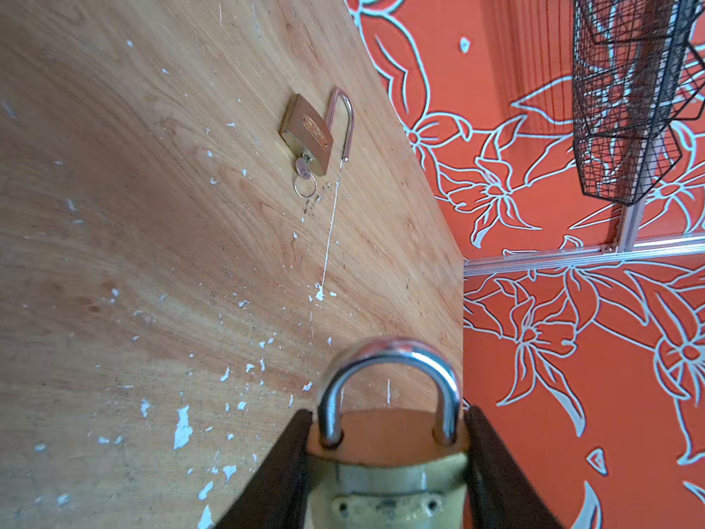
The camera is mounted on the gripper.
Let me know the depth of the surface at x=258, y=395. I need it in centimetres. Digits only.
23
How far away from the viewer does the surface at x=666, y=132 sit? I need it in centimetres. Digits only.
44
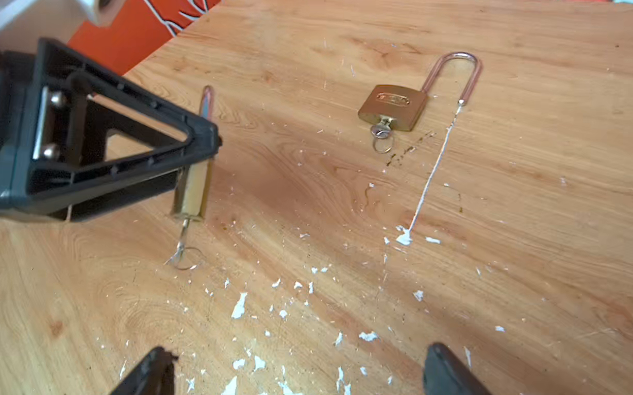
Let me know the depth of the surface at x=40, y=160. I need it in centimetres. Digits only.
13
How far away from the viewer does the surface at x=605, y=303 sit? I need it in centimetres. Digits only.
23
